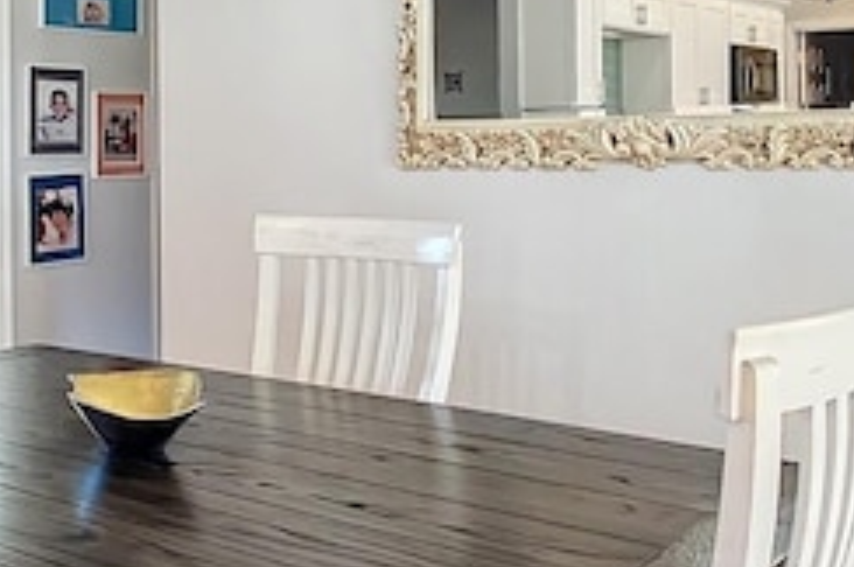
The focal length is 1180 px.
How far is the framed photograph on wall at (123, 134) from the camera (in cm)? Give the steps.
Endpoints: (120, 91), (120, 177)
Physical size: about 36.5 cm
Size in pixels = 177 - 91 = 86 px
Depth = focal length * physical size / size in pixels = 1180 * 36.5 / 86 = 500.8 cm
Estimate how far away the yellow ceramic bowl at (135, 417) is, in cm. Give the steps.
Endpoints: (68, 401), (203, 389)
Physical size: about 20.4 cm
Size in pixels = sqrt((203 - 68)^2 + (401 - 389)^2) = 136 px
Depth = focal length * physical size / size in pixels = 1180 * 20.4 / 136 = 177.0 cm
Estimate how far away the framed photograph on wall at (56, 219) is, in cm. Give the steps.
Endpoints: (56, 174), (57, 263)
Physical size: about 35.6 cm
Size in pixels = sqrt((57 - 56)^2 + (263 - 174)^2) = 89 px
Depth = focal length * physical size / size in pixels = 1180 * 35.6 / 89 = 472.0 cm
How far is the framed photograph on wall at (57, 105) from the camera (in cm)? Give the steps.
Endpoints: (57, 66), (57, 156)
Physical size: about 35.5 cm
Size in pixels = 156 - 66 = 90 px
Depth = focal length * physical size / size in pixels = 1180 * 35.5 / 90 = 465.4 cm
